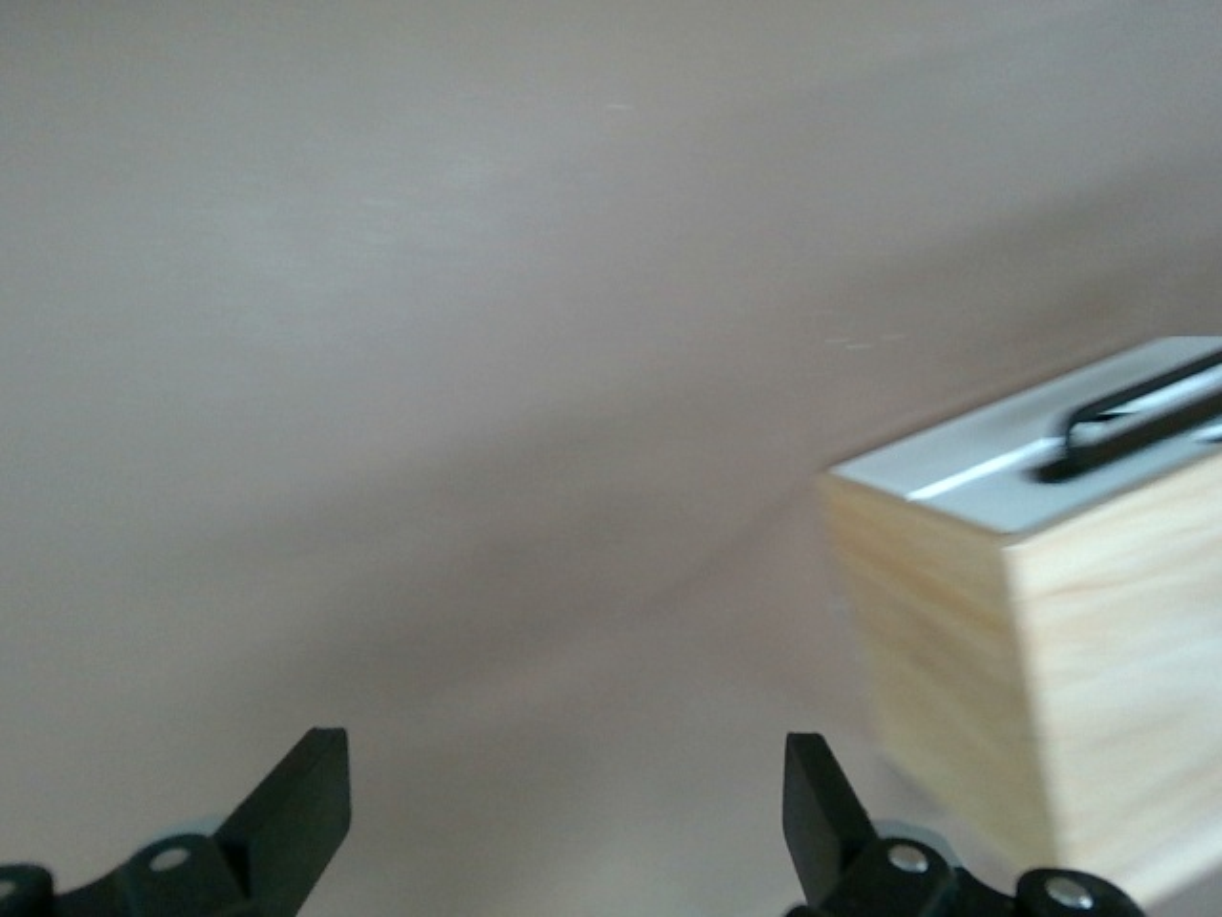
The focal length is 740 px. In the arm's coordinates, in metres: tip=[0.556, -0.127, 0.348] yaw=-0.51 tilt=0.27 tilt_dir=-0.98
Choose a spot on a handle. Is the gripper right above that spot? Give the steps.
Handle: pixel (1144, 405)
Where the gripper would land: (476, 456)
Error right in the picture ≈ 0.392 m
Error up in the picture ≈ 0.033 m
Picture right, in the arm's axes = (cos(yaw), sin(yaw)) = (cos(-0.51), sin(-0.51)) = (0.873, -0.488)
Picture up, in the arm's axes = (-sin(yaw), cos(yaw)) = (0.488, 0.873)
Move = error right · picture right + error up · picture up = 0.392 · (0.873, -0.488) + 0.033 · (0.488, 0.873) = (0.358, -0.162) m
Goal = tip + move = (0.556, -0.127) + (0.358, -0.162) = (0.914, -0.289) m
Length of the move = √(0.358² + (-0.162)²) = 0.393 m
Lined up (within 0.02 m)? 0.393 ≥ 0.02, so no
